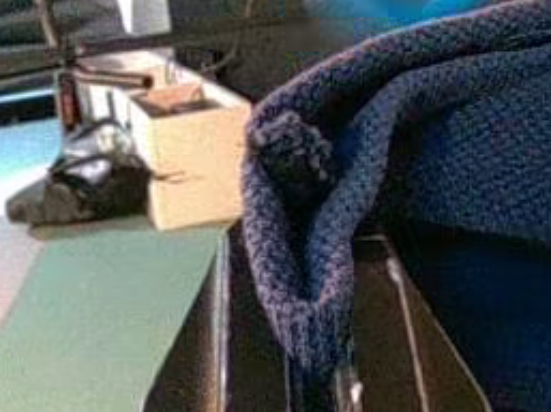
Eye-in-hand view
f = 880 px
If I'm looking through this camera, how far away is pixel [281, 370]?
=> 0.074 m
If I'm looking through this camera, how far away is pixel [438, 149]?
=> 0.092 m
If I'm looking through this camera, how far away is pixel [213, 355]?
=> 0.074 m
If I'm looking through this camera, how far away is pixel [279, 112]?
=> 0.088 m
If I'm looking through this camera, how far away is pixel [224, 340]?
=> 0.074 m
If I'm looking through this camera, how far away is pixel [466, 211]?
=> 0.091 m
